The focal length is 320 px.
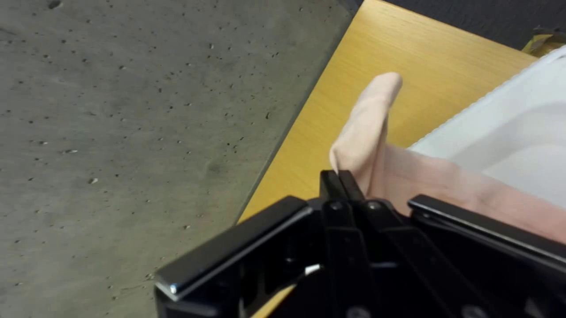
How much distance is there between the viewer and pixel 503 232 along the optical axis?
4.31 inches

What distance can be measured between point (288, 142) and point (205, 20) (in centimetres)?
24.5

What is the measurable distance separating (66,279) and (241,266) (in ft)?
1.310

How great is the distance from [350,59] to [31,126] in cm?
38.4

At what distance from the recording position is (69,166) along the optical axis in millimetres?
314

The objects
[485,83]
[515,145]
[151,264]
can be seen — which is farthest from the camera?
[151,264]

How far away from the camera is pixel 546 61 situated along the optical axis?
21.0cm

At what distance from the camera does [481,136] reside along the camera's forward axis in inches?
9.03

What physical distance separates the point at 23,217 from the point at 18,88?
0.134 metres

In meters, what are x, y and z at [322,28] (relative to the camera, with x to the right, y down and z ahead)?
(0.055, -0.179, 0.443)

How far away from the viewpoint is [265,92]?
440 mm

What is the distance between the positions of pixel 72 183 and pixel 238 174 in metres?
0.227

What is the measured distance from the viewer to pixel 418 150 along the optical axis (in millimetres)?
251

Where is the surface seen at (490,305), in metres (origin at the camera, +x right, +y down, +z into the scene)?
(0.046, 0.033, 0.072)

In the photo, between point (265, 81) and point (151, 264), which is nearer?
point (265, 81)

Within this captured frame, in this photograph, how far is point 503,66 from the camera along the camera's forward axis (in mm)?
359

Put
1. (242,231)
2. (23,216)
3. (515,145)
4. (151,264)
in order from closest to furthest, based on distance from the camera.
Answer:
(242,231)
(515,145)
(23,216)
(151,264)

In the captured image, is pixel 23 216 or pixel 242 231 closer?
pixel 242 231

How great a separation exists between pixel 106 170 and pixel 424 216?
32.8 centimetres

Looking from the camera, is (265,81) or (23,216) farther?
(265,81)

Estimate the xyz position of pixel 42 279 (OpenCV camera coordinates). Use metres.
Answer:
(-0.269, 0.136, 0.364)

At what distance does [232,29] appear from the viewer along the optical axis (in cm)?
34.9

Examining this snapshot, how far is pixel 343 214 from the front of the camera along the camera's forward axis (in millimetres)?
121
